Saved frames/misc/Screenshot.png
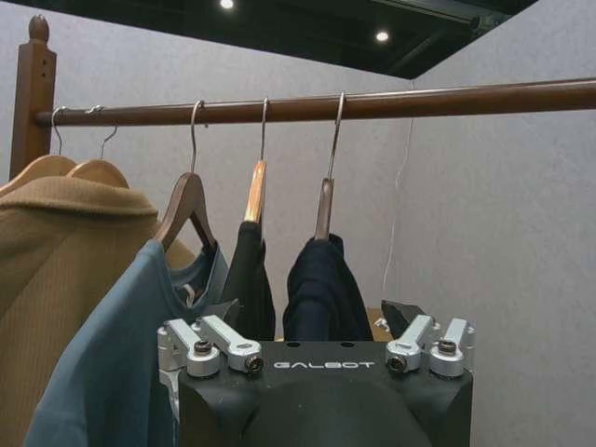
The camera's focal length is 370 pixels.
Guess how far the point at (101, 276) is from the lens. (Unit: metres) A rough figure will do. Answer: around 0.5 m
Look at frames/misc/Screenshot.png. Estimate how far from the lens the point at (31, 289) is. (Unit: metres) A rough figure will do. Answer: around 0.4 m
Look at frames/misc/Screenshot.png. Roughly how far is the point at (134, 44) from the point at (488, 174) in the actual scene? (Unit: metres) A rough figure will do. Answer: around 1.8 m
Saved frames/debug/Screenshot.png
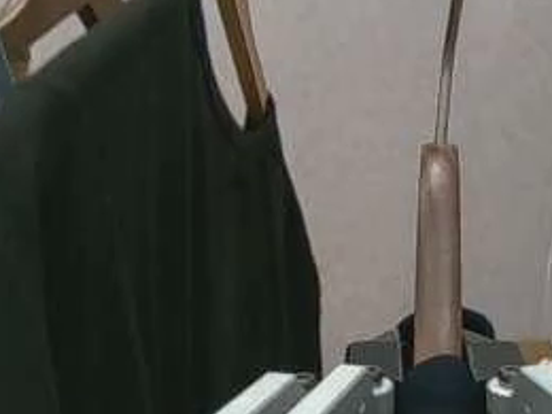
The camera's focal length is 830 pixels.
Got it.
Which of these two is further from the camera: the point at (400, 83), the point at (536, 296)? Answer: the point at (400, 83)
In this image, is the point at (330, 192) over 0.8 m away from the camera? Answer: yes
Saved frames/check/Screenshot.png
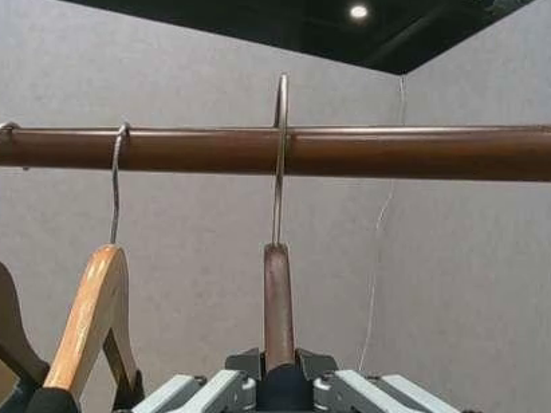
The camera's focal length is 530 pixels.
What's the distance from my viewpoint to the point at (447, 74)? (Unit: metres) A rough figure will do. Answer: around 1.5 m
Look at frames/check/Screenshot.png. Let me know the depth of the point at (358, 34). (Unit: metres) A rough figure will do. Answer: around 3.6 m
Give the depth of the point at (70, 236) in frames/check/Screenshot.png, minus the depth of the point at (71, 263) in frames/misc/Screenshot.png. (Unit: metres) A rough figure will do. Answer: 1.4 m
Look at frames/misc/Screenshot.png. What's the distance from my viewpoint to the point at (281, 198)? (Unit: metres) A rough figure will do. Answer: around 2.1 m
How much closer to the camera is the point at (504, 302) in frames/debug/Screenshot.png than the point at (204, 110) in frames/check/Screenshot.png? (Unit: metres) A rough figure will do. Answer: 0.4 m
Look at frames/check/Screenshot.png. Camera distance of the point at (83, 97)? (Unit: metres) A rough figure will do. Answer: around 1.9 m
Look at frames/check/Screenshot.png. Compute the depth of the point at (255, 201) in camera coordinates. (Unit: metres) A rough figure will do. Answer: around 2.0 m
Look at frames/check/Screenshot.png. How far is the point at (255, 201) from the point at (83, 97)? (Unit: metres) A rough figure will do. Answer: around 0.7 m
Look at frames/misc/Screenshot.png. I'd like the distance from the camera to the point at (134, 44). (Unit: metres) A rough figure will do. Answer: around 1.9 m
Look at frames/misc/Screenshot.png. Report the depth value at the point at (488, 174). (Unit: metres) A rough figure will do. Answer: around 1.3 m
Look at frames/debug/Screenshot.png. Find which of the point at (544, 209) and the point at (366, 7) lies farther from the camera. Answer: the point at (366, 7)
